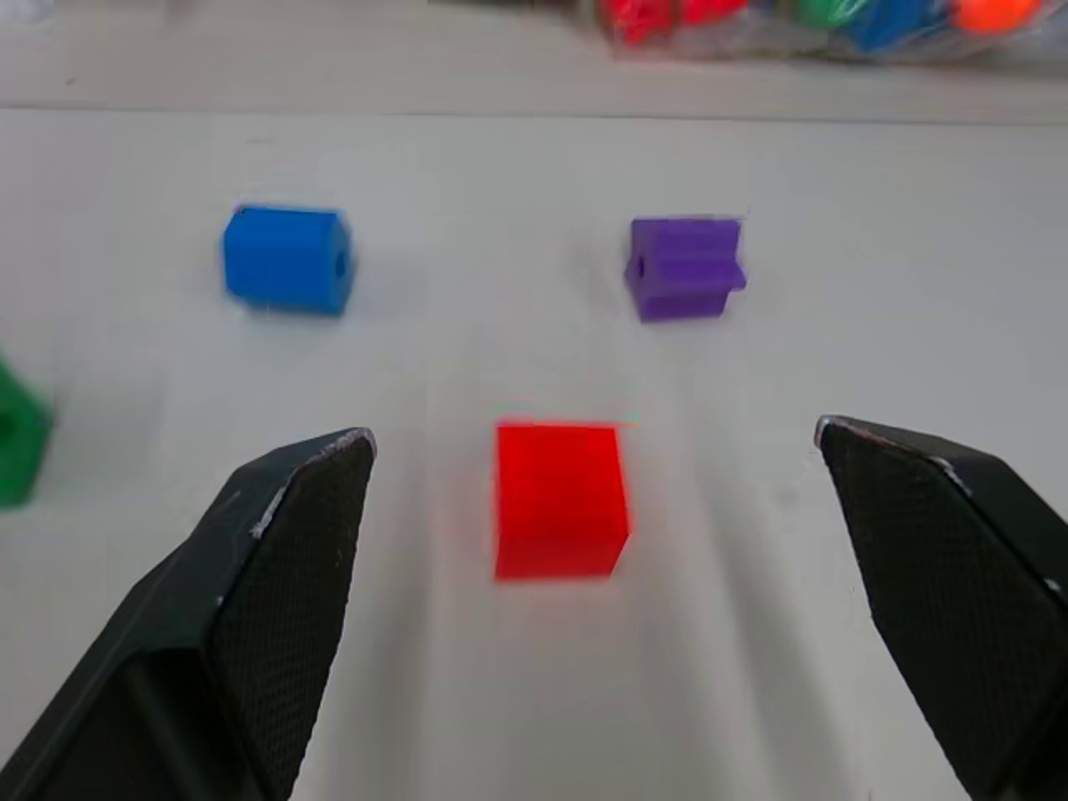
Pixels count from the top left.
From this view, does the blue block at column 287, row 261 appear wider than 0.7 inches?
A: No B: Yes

B

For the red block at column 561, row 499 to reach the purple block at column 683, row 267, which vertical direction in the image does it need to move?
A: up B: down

A

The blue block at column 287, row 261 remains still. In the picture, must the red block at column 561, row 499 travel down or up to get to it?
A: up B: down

A

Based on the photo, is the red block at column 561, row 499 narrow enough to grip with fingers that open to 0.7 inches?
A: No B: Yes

A

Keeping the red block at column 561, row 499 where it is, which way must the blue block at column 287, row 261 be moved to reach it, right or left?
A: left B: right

B

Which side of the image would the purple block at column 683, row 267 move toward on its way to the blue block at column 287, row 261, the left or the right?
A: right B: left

B

